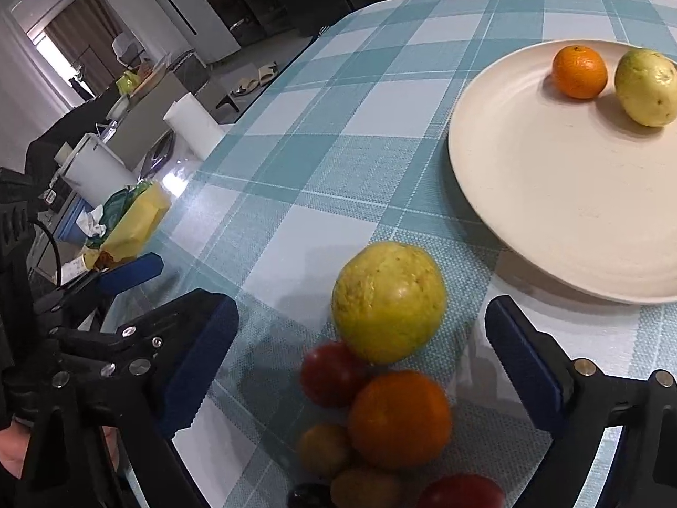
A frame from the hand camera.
<question>depth from camera for the yellow-green fruit at pixel (388, 296)
A: 0.112 m B: 0.173 m</question>
<answer>A</answer>
<question>how far away is the plate at pixel (618, 208) from the camera in this shot
A: 0.039 m B: 0.070 m C: 0.125 m D: 0.022 m</question>
<answer>C</answer>
<question>Tell me if the yellow-green fruit at pixel (388, 296) is wider than 0.1 m.
A: Yes B: No</question>
<answer>B</answer>
